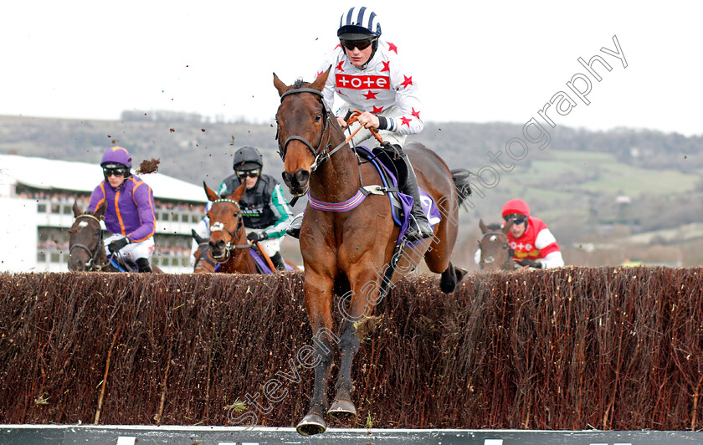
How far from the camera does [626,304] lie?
1185cm

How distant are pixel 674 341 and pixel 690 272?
1.93 feet

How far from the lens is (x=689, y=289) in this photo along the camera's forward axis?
11.9m

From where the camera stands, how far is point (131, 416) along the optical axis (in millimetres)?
11695

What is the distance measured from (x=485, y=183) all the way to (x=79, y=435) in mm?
4835

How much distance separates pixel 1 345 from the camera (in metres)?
11.6

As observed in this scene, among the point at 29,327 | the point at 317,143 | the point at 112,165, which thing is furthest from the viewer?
the point at 112,165

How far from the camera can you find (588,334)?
11.8m

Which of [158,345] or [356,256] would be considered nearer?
[356,256]

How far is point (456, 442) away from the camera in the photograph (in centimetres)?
1143

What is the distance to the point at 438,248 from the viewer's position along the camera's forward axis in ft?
41.6

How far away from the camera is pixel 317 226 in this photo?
393 inches

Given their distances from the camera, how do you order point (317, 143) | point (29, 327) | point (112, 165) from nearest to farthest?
point (317, 143) < point (29, 327) < point (112, 165)

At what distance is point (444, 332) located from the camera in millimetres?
11992

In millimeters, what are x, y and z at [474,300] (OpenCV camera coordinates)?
(942, 602, 11953)

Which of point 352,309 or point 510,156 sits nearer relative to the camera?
point 352,309

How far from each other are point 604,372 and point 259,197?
27.0 feet

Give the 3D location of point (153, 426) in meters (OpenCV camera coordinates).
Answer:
(-1.46, 1.50, 11.48)

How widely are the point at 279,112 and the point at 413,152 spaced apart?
12.6ft

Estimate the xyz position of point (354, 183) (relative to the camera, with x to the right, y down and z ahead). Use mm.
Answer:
(19, -253, 10102)

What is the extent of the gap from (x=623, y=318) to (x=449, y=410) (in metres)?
1.51

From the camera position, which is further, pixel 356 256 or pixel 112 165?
pixel 112 165

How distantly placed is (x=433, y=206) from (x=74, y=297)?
2.84 meters
